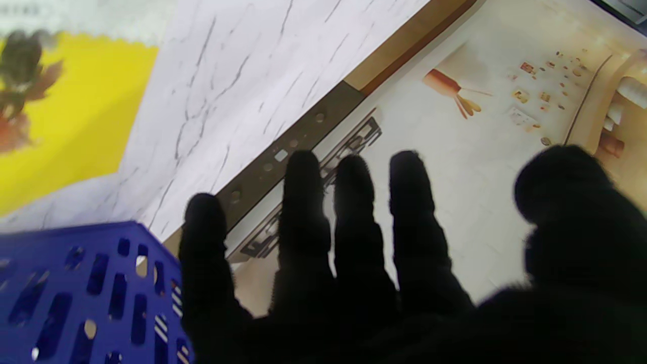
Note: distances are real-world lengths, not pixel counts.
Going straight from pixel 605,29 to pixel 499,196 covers 427 millimeters.
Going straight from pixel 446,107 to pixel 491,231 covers 226 millimeters.
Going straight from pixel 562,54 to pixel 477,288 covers 482 millimeters.
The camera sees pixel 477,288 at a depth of 433 millimeters.
